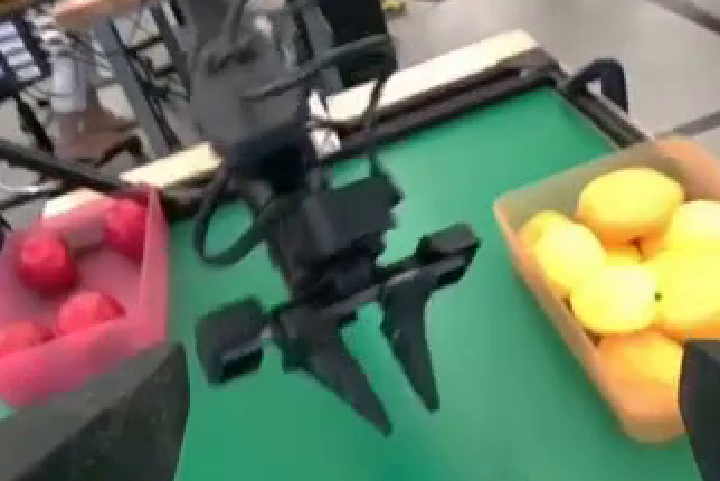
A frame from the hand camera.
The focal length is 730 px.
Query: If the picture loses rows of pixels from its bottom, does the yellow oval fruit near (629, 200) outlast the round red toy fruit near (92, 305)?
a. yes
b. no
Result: a.
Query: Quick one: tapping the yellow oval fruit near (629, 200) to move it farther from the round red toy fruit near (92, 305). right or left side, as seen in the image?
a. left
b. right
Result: a.
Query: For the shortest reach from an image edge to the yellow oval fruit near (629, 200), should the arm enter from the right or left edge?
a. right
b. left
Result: a.
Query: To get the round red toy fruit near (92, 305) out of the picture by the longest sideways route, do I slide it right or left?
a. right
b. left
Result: a.
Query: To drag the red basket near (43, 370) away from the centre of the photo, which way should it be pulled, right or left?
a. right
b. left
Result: b.
